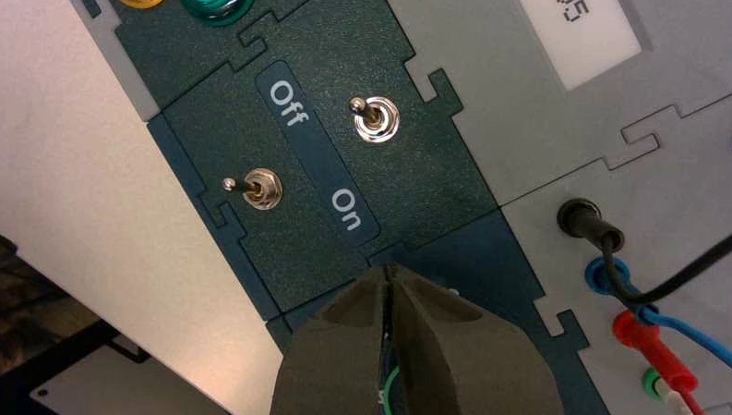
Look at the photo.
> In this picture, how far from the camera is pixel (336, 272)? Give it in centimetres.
Roughly 16 centimetres.
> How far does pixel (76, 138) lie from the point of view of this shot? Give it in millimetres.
I'd say 270 millimetres.
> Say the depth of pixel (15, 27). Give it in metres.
The depth is 0.26 metres.
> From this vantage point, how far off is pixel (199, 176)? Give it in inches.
Somewhere near 6 inches.
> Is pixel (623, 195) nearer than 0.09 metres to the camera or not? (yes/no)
no
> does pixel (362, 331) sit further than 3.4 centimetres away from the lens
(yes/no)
yes
